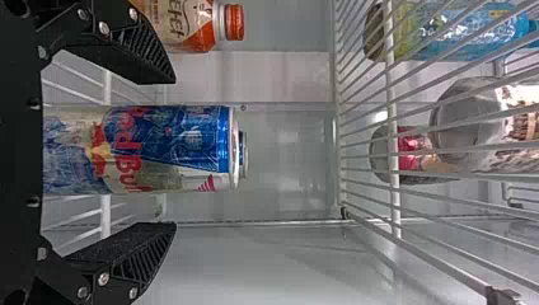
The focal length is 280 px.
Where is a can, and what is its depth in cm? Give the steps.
Position in the image: (127, 149)
Edges: (140, 106), (141, 191)
Size in pixels = √((141 − 140)² + (191 − 106)²) = 85 px
Real size ≈ 4.8 cm
Depth = focal length × real size / size in pixels = 280 × 4.8 / 85 = 15.8 cm
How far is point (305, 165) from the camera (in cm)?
44.4
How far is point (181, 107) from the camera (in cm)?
15.9
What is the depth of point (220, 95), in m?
0.438
